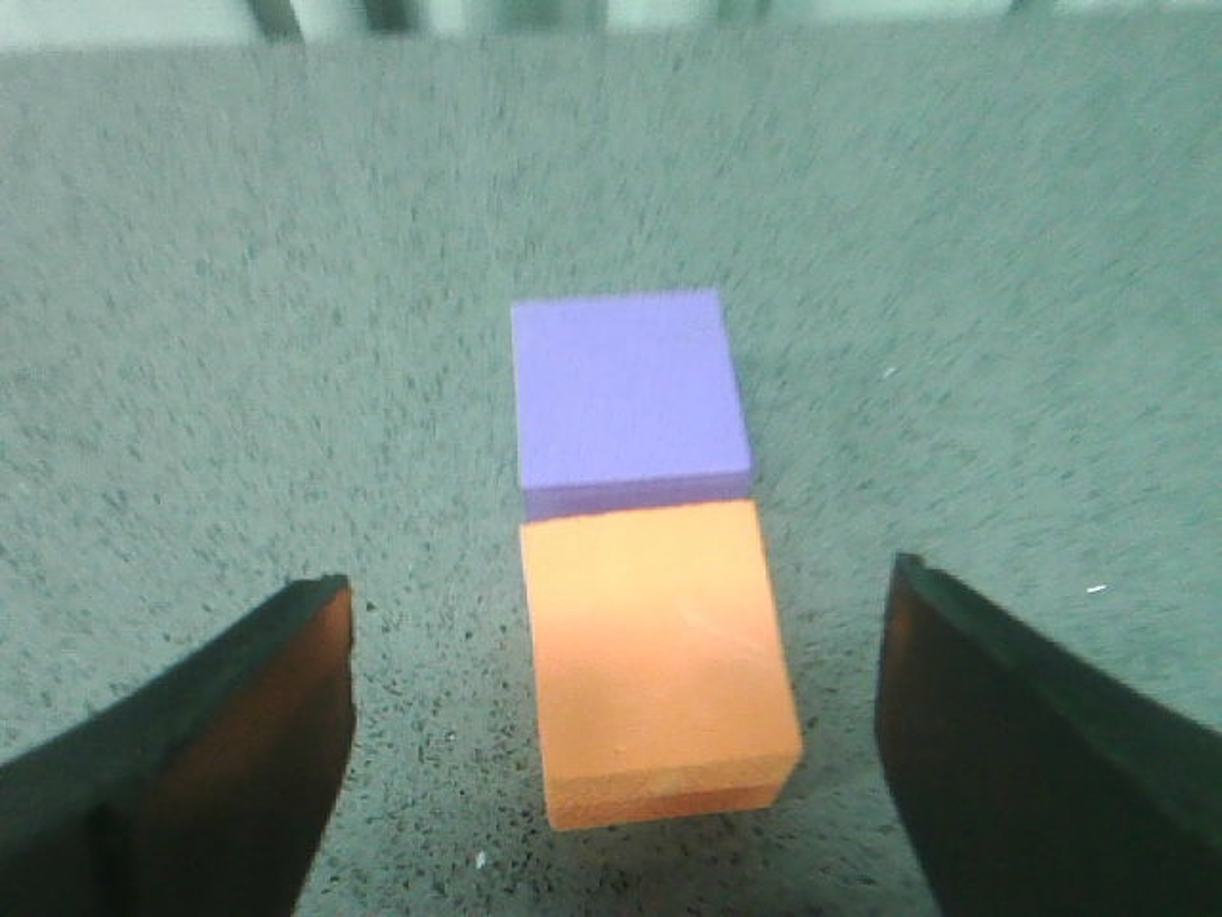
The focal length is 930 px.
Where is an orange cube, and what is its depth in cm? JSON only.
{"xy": [669, 715], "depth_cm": 20.7}
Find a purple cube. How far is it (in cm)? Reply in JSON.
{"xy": [631, 411], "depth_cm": 25.0}
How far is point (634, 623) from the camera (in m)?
0.218
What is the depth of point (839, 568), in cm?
29.0
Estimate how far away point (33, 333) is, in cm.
33.9
